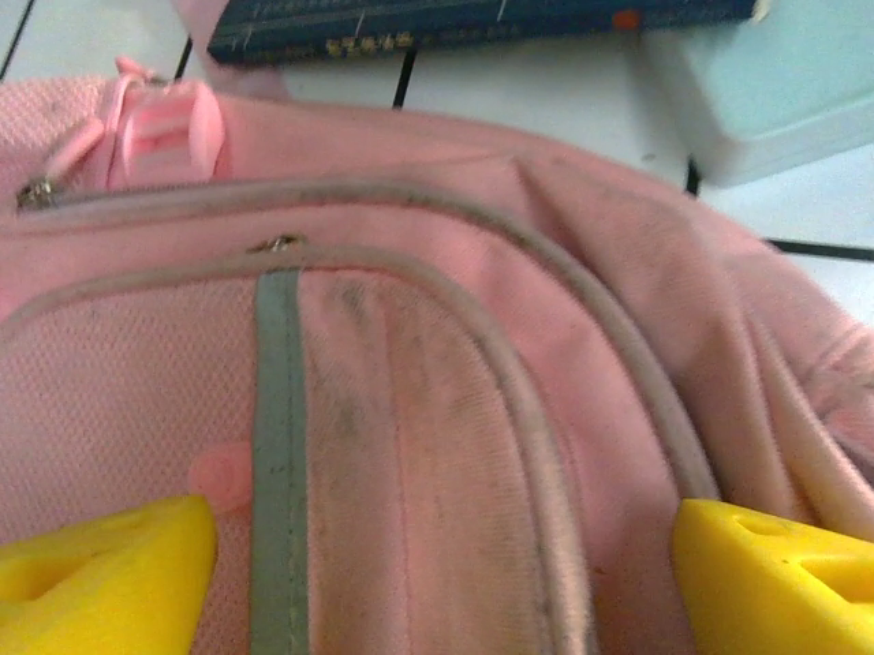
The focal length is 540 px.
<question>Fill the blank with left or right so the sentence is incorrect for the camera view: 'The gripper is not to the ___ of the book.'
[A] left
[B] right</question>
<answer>B</answer>
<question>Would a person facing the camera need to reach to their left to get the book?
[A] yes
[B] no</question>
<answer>B</answer>
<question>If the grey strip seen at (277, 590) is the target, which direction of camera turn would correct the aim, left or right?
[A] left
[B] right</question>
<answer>A</answer>
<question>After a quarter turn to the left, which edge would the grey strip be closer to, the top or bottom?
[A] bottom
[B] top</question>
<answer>A</answer>
